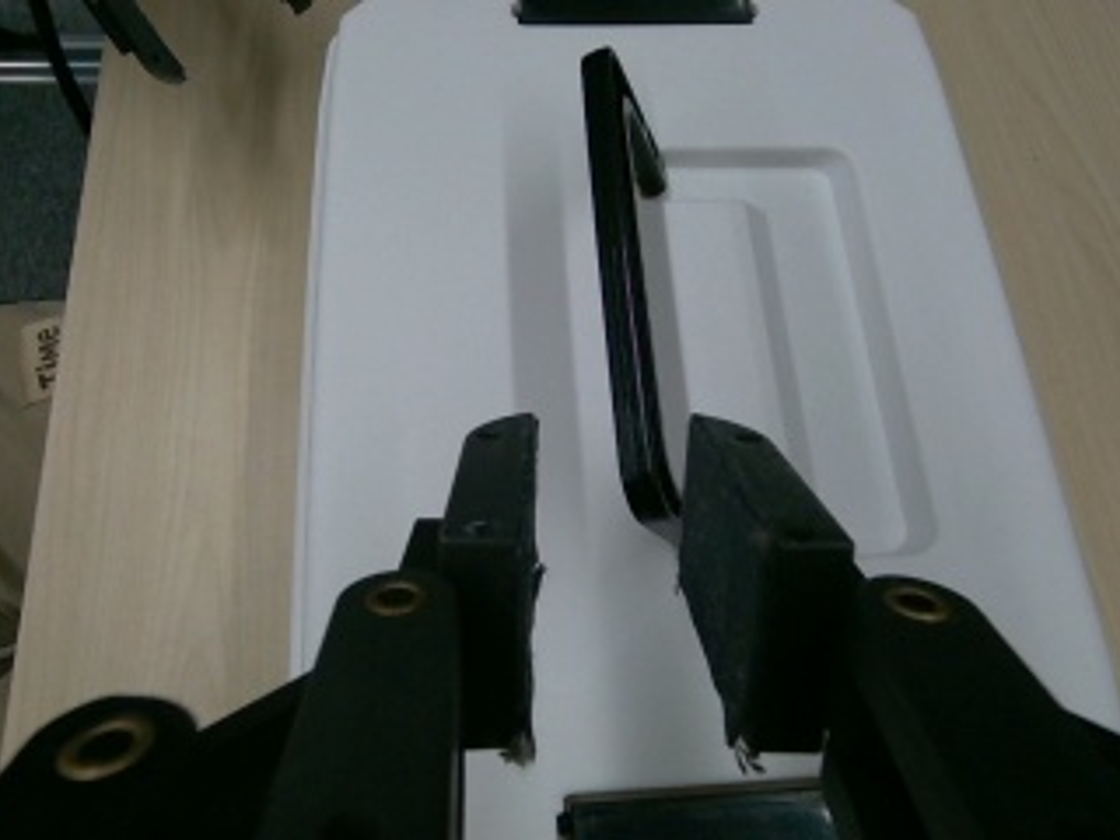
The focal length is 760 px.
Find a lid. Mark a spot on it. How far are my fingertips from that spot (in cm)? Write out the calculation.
Where the fingertips would meet: at (594, 464), depth ≈ 11.2 cm
Lid: at (407, 260), depth ≈ 18.8 cm
Forward = object depth − fingertip depth = 18.8 − 11.2 = 7.6 cm
Right of the fingertips ≈ -4.0 cm
Down from the fingertips ≈ -4.6 cm
Distance = √(forward² + right² + down²) = √(7.6² + (-4.0)² + (-4.6)²) = 9.7 cm
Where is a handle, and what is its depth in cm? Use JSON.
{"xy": [631, 299], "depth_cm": 15.3}
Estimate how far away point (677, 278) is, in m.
0.193
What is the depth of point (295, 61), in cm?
38.7
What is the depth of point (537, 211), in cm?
19.4
